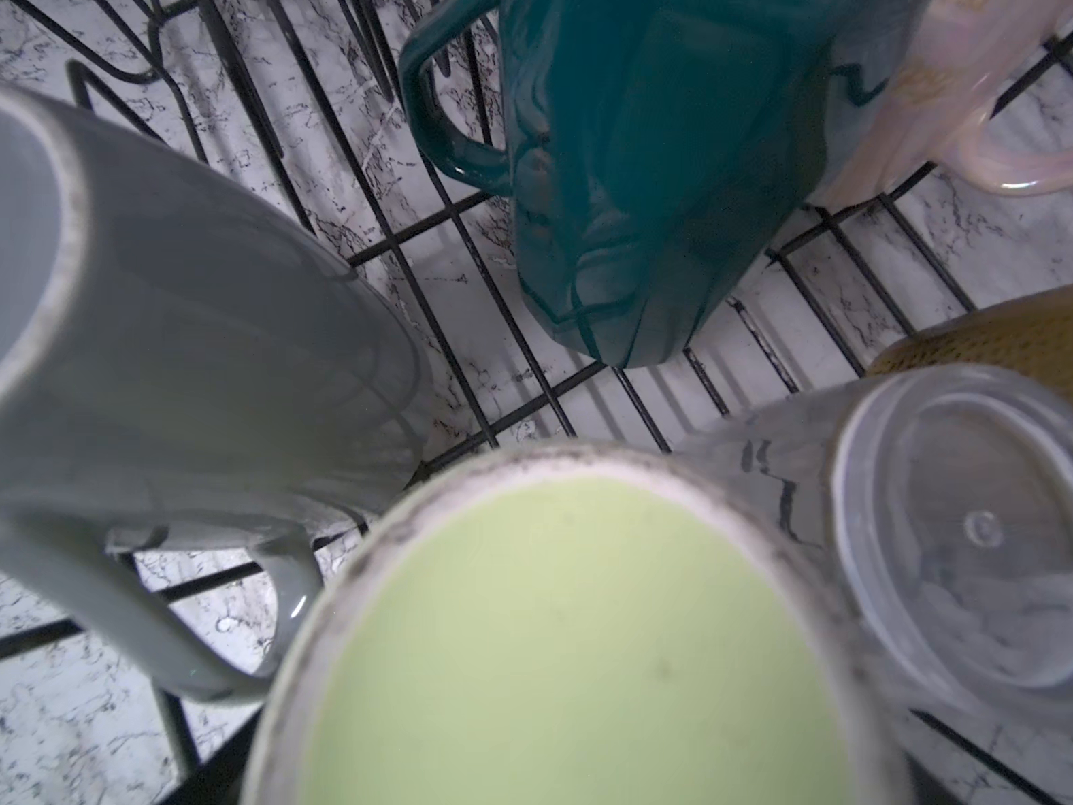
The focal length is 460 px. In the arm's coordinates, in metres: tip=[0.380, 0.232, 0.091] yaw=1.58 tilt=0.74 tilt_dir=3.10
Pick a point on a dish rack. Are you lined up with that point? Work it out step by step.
Dish rack: at (205, 789)
Going straight down, the gripper lands at: (552, 603)
Error right in the image: about -0.047 m
Error up in the image: about -0.007 m
Image right, in the arm's axes = (cos(yaw), sin(yaw)) = (cos(1.58), sin(1.58)) = (-0.009, 1.000)
Image up, in the arm's axes = (-sin(yaw), cos(yaw)) = (-1.000, -0.009)
Move = error right * image right + error up * image up = -0.047 * (-0.009, 1.000) + (-0.007) * (-1.000, -0.009) = (0.007, -0.047) m
New position = tip + move = (0.380, 0.232) + (0.007, -0.047) = (0.387, 0.185) m
Distance to move = sqrt(0.007^2 + (-0.047)^2) = 0.048 m
Lined up (within 0.02 m)? 0.048 >= 0.02, so no
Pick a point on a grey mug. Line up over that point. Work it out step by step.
Grey mug: at (169, 384)
Going straight down, the gripper lands at: (552, 603)
Error right in the image: about -0.063 m
Error up in the image: about 0.044 m
Image right, in the arm's axes = (cos(yaw), sin(yaw)) = (cos(1.58), sin(1.58)) = (-0.009, 1.000)
Image up, in the arm's axes = (-sin(yaw), cos(yaw)) = (-1.000, -0.009)
Move = error right * image right + error up * image up = -0.063 * (-0.009, 1.000) + 0.044 * (-1.000, -0.009) = (-0.043, -0.063) m
New position = tip + move = (0.380, 0.232) + (-0.043, -0.063) = (0.337, 0.169) m
Distance to move = sqrt((-0.043)^2 + (-0.063)^2) = 0.076 m
Lined up before the move (within 0.02 m)? 0.076 >= 0.02, so no
